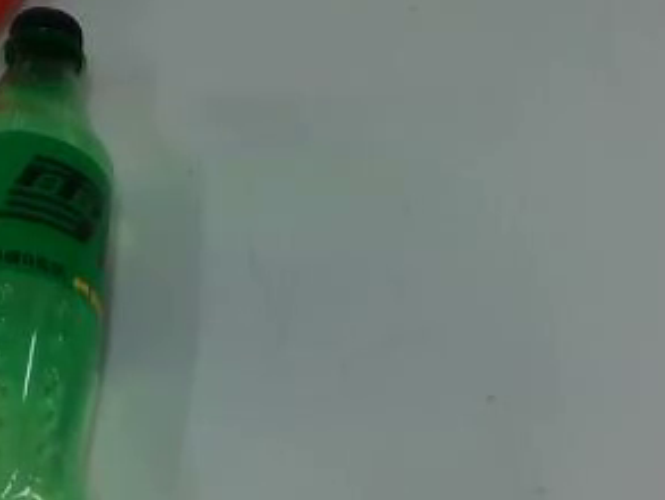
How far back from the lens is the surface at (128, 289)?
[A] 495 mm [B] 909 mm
A
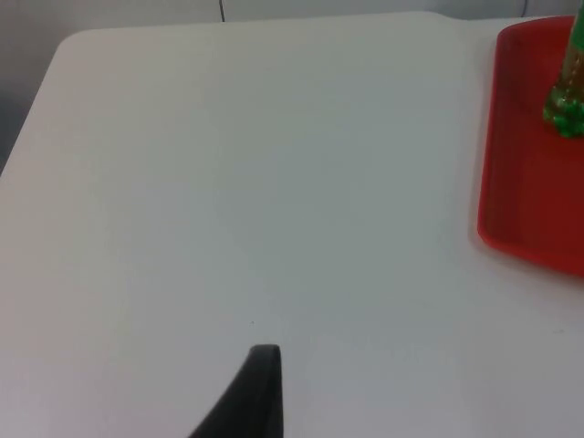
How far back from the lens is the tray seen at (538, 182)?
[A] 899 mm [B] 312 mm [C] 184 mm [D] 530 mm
D
